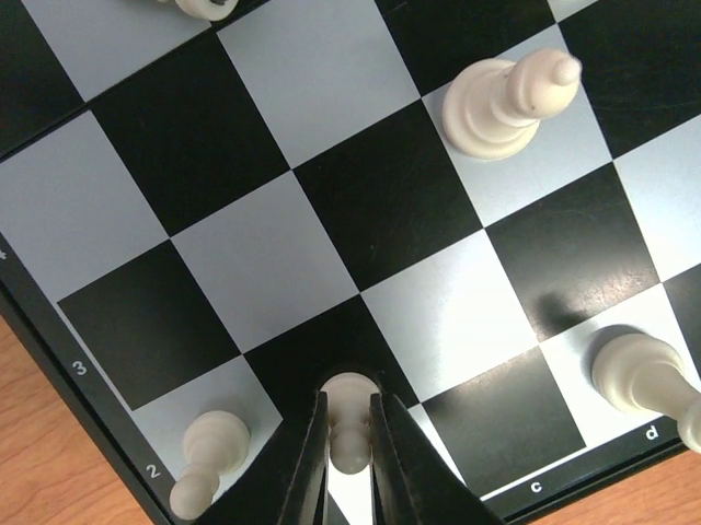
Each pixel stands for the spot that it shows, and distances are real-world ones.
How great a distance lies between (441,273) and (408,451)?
4.4cm

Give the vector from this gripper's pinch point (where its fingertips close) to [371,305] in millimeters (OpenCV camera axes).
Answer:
(5, -25, 4)

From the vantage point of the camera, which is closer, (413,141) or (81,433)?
(413,141)

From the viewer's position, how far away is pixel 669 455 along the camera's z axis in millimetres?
108

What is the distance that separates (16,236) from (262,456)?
0.255ft

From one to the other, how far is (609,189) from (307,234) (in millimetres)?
68

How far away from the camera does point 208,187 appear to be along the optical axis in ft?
0.307

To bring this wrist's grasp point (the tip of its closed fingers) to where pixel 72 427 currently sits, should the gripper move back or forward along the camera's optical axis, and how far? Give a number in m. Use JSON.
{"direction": "forward", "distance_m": 0.027}

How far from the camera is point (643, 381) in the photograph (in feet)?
0.297

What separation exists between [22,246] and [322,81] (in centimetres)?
7.7

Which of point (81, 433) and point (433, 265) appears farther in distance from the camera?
point (81, 433)

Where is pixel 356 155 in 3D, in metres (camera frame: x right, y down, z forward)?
(0.002, -0.023, 0.092)

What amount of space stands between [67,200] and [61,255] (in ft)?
0.041

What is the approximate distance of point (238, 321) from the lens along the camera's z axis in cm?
10.0

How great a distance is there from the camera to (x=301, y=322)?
0.100m

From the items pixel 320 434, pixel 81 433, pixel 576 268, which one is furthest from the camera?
pixel 81 433

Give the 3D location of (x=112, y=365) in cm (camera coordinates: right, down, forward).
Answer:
(-5.6, 2.4, 10.1)

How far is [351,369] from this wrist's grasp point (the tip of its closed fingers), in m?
0.012

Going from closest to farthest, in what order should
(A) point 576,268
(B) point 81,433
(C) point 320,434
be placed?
(C) point 320,434 → (A) point 576,268 → (B) point 81,433

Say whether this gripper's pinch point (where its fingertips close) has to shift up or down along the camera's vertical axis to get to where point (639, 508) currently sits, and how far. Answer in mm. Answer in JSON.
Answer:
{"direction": "down", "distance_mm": 41}

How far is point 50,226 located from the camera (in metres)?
0.095

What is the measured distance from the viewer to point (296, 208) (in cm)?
9.5

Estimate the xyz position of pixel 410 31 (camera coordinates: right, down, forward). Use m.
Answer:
(0.013, -0.048, 0.088)

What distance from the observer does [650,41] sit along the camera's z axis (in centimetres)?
8.9

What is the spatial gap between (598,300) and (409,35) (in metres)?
0.073

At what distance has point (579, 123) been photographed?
0.092 meters
